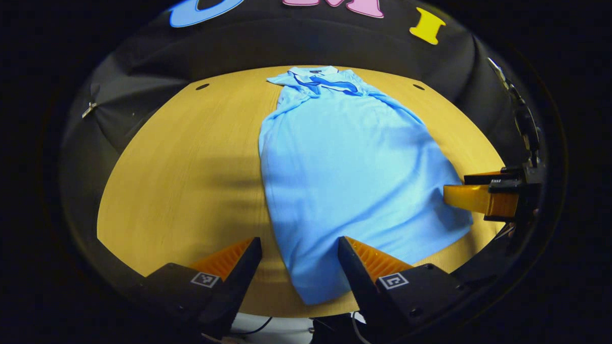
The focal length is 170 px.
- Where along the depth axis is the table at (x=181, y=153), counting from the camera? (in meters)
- about 0.213 m
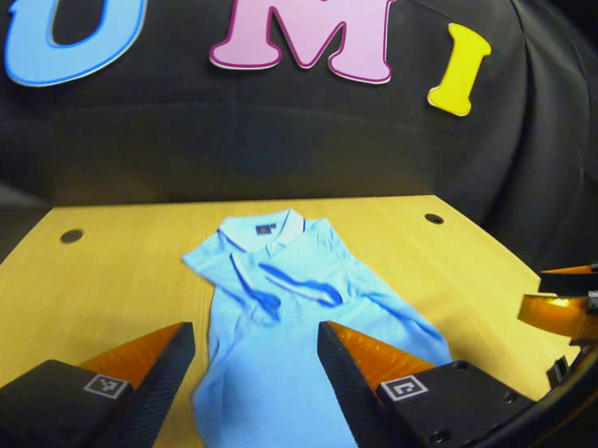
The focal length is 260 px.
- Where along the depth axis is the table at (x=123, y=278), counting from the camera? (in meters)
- about 0.307 m
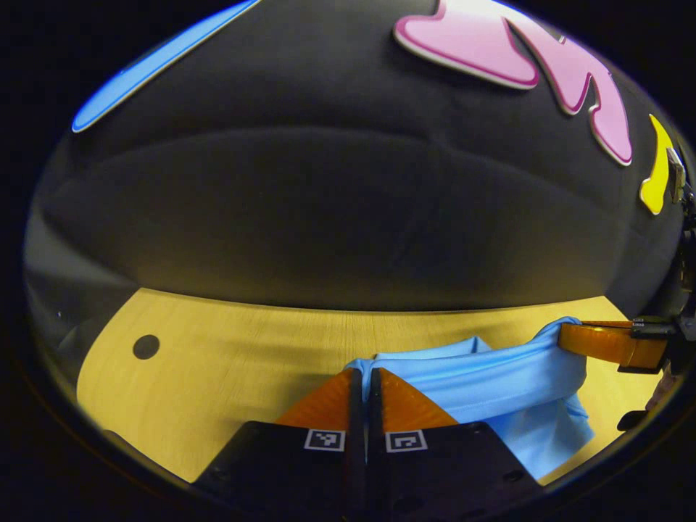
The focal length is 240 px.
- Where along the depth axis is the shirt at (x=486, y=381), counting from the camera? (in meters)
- about 0.153 m
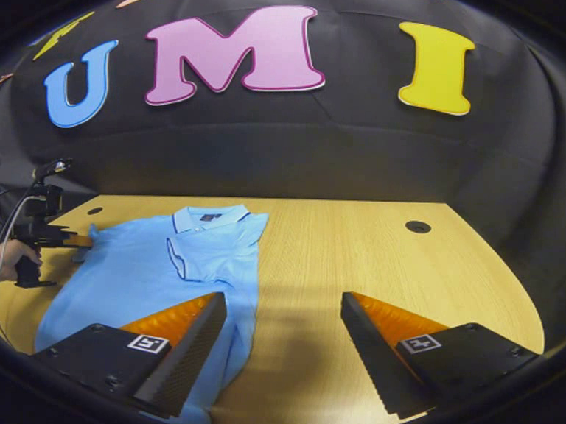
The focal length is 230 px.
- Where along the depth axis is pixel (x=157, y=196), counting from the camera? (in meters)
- about 0.613 m
